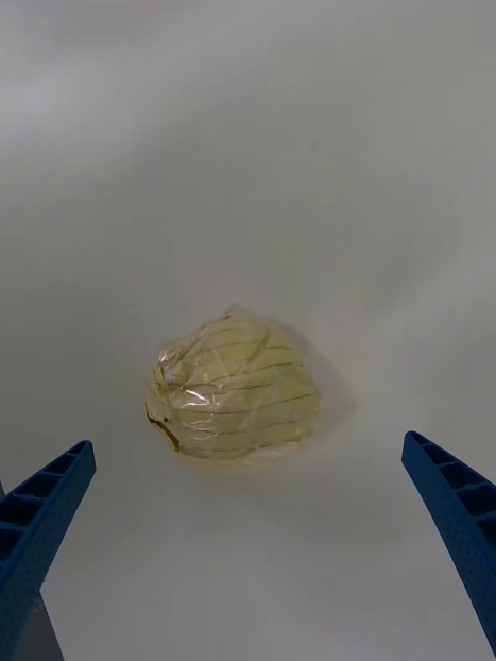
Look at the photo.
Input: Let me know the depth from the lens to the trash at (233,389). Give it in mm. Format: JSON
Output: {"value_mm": 143}
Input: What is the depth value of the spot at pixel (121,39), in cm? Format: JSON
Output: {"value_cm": 24}
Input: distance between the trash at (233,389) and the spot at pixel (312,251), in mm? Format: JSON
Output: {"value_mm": 93}
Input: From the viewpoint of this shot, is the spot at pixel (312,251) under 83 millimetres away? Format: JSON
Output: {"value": false}
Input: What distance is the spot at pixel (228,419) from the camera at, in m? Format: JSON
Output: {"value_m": 0.14}
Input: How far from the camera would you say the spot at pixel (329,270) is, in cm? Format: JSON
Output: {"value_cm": 20}
